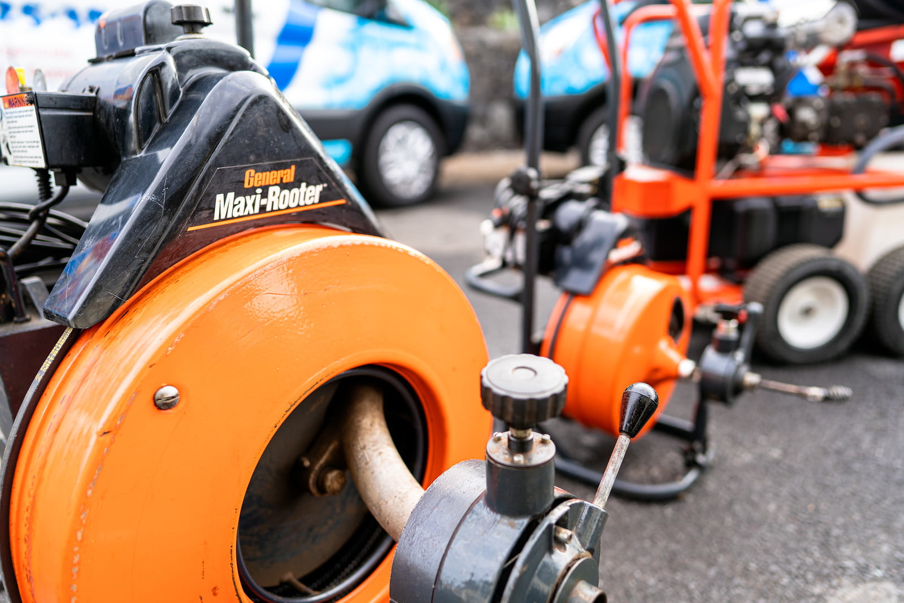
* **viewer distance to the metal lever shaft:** 812 millimeters.
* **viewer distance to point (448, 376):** 978 millimeters.
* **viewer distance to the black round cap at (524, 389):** 714 millimeters.
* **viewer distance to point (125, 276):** 802 millimeters.
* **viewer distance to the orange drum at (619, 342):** 1399 millimeters.
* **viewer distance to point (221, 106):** 848 millimeters.
